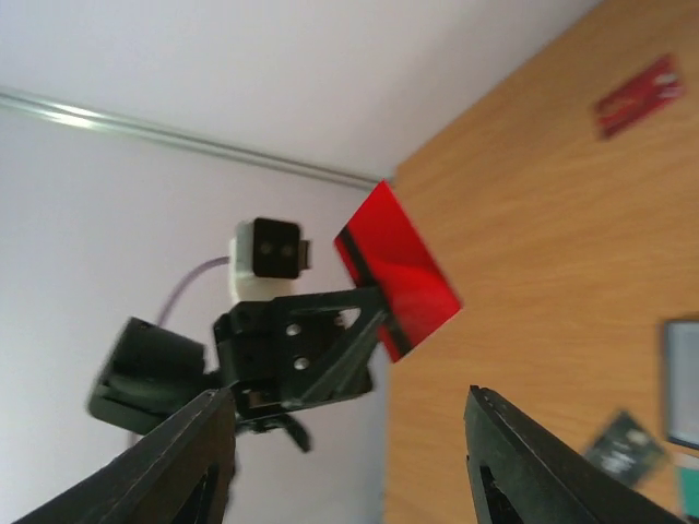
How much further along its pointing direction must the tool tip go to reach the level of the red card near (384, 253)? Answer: 13.0 centimeters
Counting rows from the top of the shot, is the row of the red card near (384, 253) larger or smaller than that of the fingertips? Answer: smaller
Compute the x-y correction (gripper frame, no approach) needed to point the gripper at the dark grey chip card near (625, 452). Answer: right by 26.1 centimeters and down by 26.7 centimeters
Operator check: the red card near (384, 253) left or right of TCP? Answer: right
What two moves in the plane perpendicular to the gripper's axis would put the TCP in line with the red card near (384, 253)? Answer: right by 1.8 centimeters and down by 2.2 centimeters
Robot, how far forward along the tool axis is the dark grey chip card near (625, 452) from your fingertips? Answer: 21.3 centimeters
